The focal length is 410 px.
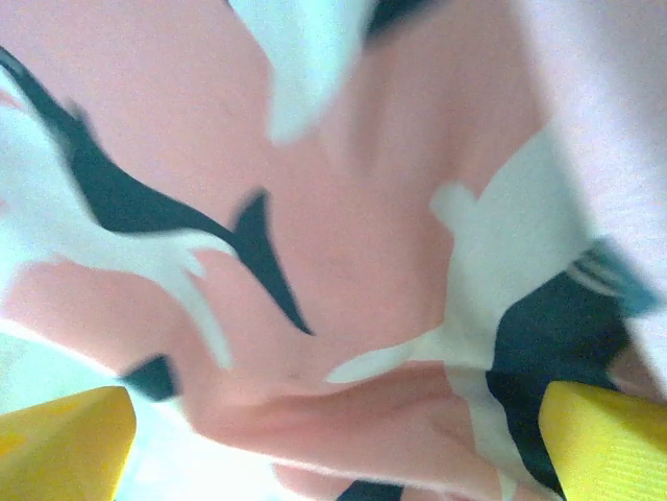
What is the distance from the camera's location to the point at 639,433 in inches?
2.59

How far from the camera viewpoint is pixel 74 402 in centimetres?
8.2

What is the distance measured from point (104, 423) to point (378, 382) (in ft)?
0.216

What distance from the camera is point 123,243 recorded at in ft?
0.405

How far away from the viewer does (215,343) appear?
122mm

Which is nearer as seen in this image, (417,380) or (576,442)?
(576,442)

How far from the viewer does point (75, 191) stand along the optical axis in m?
0.124

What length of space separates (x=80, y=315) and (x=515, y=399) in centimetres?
11.9

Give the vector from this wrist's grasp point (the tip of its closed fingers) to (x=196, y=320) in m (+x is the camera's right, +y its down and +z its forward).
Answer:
(-0.041, -0.014, 0.029)

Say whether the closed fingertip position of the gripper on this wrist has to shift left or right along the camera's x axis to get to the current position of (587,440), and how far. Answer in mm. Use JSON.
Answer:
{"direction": "right", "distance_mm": 48}

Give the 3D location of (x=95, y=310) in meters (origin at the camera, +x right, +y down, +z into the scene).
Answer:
(-0.067, 0.017, 0.117)

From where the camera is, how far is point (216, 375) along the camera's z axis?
121 millimetres

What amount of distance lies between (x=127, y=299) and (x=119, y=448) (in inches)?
1.77

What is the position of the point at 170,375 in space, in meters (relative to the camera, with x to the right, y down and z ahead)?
(-0.046, 0.035, 0.117)

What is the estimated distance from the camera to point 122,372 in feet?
0.374

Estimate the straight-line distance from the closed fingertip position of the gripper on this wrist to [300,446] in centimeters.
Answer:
2.7

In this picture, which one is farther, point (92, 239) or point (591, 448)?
point (92, 239)

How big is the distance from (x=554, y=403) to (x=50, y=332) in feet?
0.422

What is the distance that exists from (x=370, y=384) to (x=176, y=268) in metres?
0.066

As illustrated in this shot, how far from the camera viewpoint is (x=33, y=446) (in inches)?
2.60

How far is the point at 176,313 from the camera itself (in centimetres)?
12.2

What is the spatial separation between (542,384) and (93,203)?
0.434 feet

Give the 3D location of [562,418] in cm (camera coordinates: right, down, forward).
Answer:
(4.9, 3.5, 8.5)

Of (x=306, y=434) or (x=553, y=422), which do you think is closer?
(x=553, y=422)
